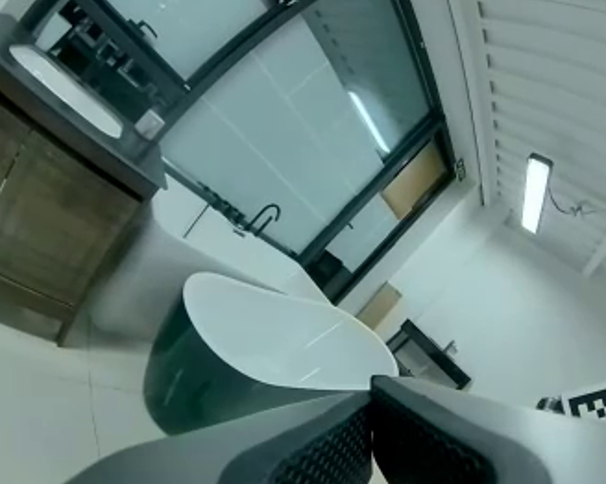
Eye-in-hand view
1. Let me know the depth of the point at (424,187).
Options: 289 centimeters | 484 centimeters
289 centimeters
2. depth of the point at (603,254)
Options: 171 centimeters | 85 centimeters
171 centimeters
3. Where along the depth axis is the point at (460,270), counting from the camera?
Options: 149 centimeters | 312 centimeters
312 centimeters
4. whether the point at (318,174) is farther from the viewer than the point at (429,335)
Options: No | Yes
No
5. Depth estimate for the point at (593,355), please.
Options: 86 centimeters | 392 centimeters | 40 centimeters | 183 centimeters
183 centimeters
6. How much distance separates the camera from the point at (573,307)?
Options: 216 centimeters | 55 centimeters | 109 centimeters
216 centimeters
